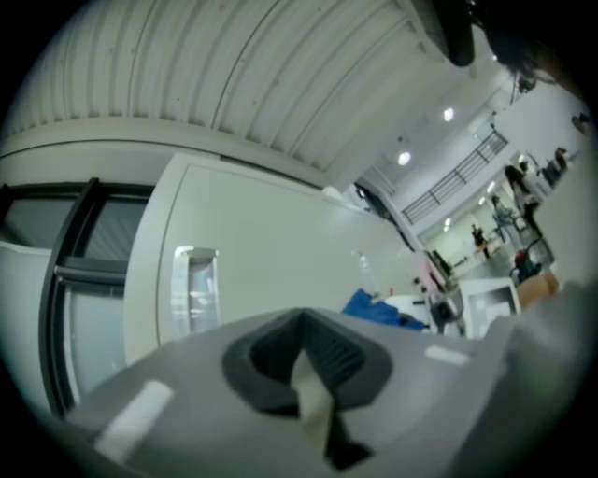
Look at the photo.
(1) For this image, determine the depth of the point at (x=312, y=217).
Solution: Along the camera's viewing axis, the point at (x=312, y=217) is 0.274 meters out.
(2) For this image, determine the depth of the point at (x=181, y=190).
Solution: Along the camera's viewing axis, the point at (x=181, y=190) is 0.147 meters out.
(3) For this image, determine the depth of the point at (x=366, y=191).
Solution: Along the camera's viewing axis, the point at (x=366, y=191) is 4.868 meters out.
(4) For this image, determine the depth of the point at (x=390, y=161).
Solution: Along the camera's viewing axis, the point at (x=390, y=161) is 4.463 meters out.
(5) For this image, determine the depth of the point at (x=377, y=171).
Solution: Along the camera's viewing axis, the point at (x=377, y=171) is 4.553 meters out.
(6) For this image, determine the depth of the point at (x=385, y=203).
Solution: Along the camera's viewing axis, the point at (x=385, y=203) is 5.193 meters out.
